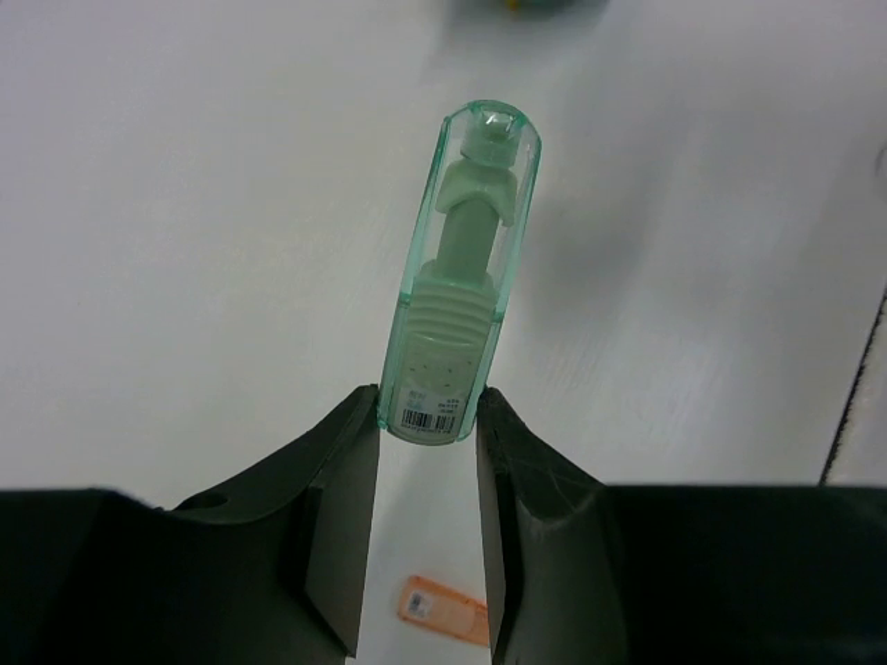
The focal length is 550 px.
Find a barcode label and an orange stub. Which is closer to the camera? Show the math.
Barcode label: at (413, 419), depth ≈ 13.8 cm
Orange stub: at (430, 606), depth ≈ 34.0 cm
Depths: 13.8 < 34.0
Closer to the camera: barcode label
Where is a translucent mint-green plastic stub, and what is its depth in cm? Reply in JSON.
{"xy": [460, 270], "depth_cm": 13.0}
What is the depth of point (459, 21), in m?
0.414
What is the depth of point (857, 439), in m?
0.363
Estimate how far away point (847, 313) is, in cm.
37.9
